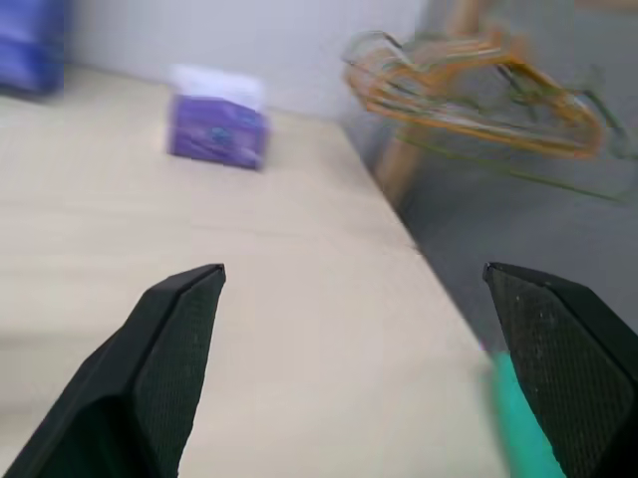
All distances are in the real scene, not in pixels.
The spot at (613, 416) and the spot at (574, 323) are 16 millimeters apart.
When the spot at (515, 349) and the spot at (613, 416) are compared by camera distance, the farther is the spot at (515, 349).
From where the picture was taken, the spot at (189, 346) is about 78 millimeters away.
